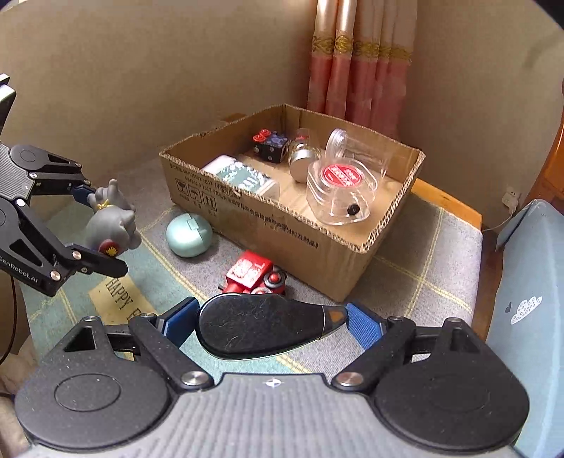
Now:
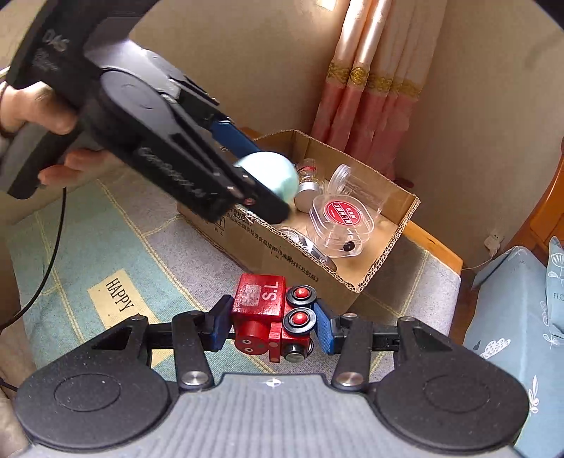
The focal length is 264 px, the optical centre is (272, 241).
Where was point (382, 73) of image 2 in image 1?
[367, 39]
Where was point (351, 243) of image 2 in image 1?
[356, 206]
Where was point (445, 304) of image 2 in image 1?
[469, 261]
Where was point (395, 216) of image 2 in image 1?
[402, 175]
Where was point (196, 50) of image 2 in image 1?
[171, 45]
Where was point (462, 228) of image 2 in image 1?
[478, 189]
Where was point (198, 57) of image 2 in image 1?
[175, 51]
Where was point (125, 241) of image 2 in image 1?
hidden
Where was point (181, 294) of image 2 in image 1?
[180, 284]
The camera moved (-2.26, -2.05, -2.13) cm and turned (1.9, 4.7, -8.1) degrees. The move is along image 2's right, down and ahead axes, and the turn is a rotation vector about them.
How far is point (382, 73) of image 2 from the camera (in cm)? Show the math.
Same point in image 1: (367, 39)
Lens distortion: too large to triangulate
Depth ≈ 58.3 cm
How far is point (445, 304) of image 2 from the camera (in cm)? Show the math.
Same point in image 1: (469, 261)
Lens distortion: too large to triangulate
Depth ≈ 31.6 cm
